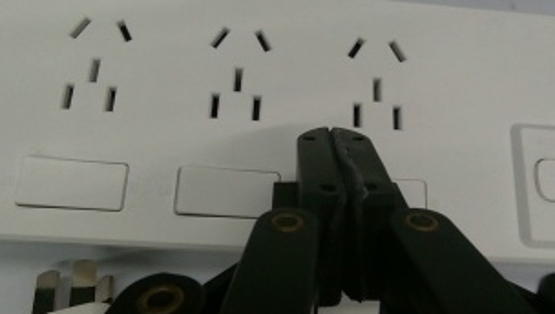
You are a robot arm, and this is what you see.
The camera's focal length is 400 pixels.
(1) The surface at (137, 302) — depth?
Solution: 6.0 centimetres.
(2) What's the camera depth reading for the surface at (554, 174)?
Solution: 11.5 centimetres.
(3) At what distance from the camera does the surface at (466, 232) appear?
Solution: 11.3 centimetres.
